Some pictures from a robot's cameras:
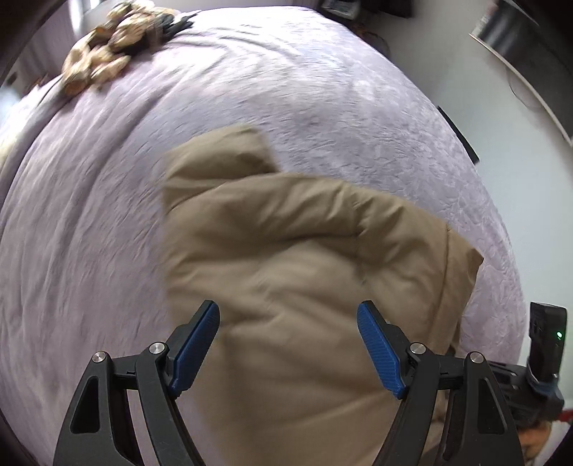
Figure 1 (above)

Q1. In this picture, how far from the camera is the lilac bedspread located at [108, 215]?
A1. roughly 24.5 centimetres

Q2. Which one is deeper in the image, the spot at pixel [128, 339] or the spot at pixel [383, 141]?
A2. the spot at pixel [383, 141]

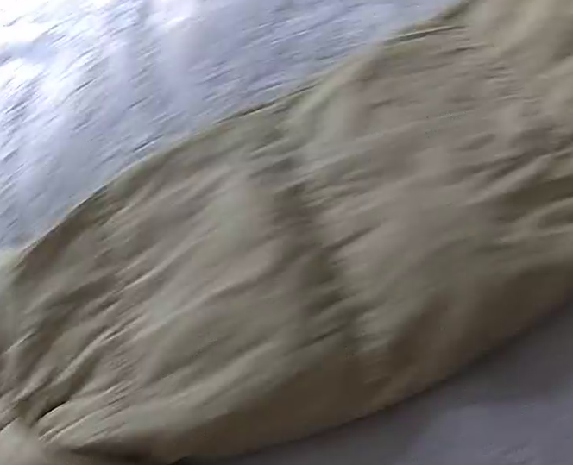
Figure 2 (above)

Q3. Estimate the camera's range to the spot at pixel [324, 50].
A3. roughly 31.5 centimetres

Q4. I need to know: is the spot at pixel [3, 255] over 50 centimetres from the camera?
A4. no

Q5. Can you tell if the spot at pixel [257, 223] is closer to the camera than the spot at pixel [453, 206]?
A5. no

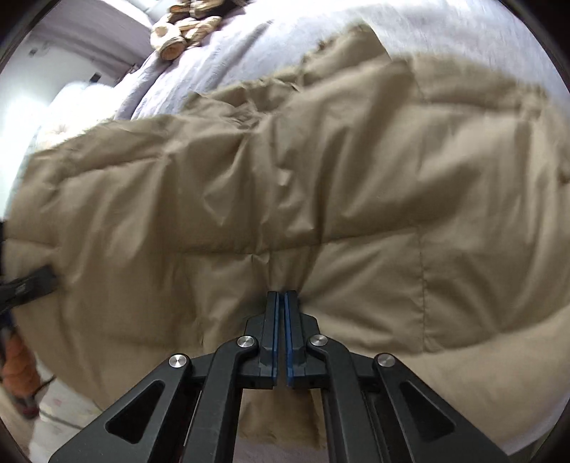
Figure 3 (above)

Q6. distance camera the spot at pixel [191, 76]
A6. roughly 38.9 centimetres

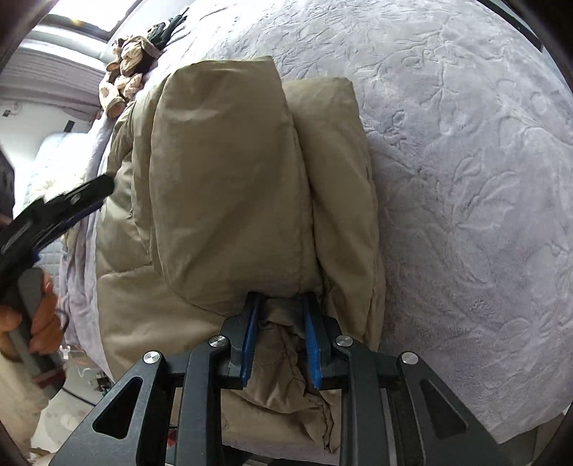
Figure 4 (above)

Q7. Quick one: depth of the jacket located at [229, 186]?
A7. roughly 10.3 centimetres

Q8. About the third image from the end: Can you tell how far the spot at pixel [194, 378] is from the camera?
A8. roughly 20.7 centimetres

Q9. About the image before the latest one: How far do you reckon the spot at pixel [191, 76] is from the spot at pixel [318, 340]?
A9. roughly 58.5 centimetres

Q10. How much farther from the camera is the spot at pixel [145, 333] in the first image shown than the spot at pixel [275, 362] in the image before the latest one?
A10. 11.8 centimetres

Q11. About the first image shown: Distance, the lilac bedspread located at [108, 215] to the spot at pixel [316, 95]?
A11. roughly 43.8 centimetres

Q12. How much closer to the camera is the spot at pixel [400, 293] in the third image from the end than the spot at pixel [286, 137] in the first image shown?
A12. 13.4 centimetres

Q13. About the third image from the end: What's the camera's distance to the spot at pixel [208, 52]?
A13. roughly 37.0 centimetres

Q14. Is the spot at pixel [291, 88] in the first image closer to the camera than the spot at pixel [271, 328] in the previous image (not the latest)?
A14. no

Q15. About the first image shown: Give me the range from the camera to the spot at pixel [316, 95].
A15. roughly 38.2 centimetres

